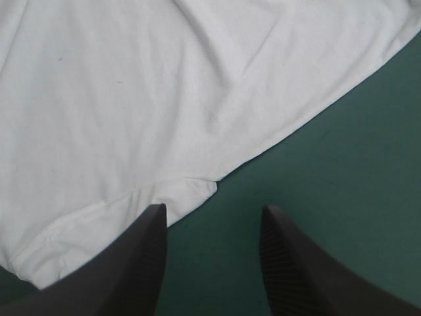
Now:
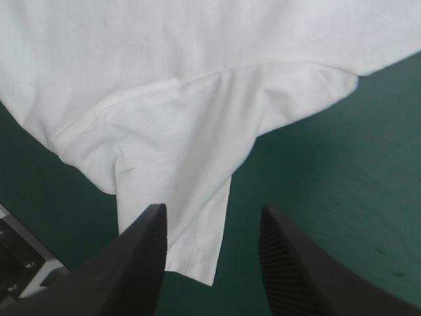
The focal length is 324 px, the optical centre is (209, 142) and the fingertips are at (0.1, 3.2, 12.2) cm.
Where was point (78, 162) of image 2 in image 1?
[31, 275]
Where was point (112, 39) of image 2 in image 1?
[59, 178]
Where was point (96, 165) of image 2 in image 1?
[45, 276]
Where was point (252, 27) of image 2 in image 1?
[149, 160]
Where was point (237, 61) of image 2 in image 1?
[141, 183]
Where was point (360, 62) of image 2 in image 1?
[212, 173]
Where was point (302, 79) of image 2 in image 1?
[181, 188]
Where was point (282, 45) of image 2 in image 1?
[167, 169]
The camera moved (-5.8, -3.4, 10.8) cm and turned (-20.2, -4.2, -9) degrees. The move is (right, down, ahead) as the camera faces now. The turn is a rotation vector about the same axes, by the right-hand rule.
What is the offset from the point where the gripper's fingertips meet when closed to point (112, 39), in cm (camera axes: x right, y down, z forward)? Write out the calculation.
In image 1: (59, 178)
Lens distortion: small
Corrected for the turn = (59, 178) rotated by (20.2, 4.2, 9) degrees = (88, 41)
Parallax in x = 88 - 112 = -24 px
Pixels from centre = 88 - 209 = -121 px
Depth = (focal length × move right - pixels from centre × move ahead) / parallax = (324 × (-5.8) - (-121) × 10.8) / (-24) = (-1879.2 - (-1306.8)) / (-24) = -572.4 / (-24) = 23.8 cm
Right of the camera = (x - centre x) × depth / focal length = (112 - 209) × 23.8 / 324 = -7.1 cm
Down from the camera = (y - centre y) × depth / focal length = (39 - 142) × 23.8 / 324 = -7.6 cm
From the fingertips = (right, down, depth) - fingertips = (-7.1, -7.6, 23.8) - (0.1, 3.2, 12.2) = (-7.2, -10.8, 11.6) cm
If I closed now, would that point be between the fingertips? no
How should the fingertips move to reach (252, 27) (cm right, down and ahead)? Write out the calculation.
In image 1: (149, 160)
Lens distortion: small
Corrected for the turn = (149, 160) rotated by (20.2, 4.2, 9) degrees = (178, 35)
Parallax in x = 178 - 252 = -74 px
Pixels from centre = 178 - 209 = -31 px
Depth = (focal length × move right - pixels from centre × move ahead) / parallax = (324 × (-5.8) - (-31) × 10.8) / (-74) = (-1879.2 - (-334.8)) / (-74) = -1544.4 / (-74) = 20.9 cm
Right of the camera = (x - centre x) × depth / focal length = (252 - 209) × 20.9 / 324 = 2.8 cm
Down from the camera = (y - centre y) × depth / focal length = (27 - 142) × 20.9 / 324 = -7.4 cm
From the fingertips = (right, down, depth) - fingertips = (2.8, -7.4, 20.9) - (0.1, 3.2, 12.2) = (2.7, -10.6, 8.7) cm
If I closed now, would that point be between the fingertips? no
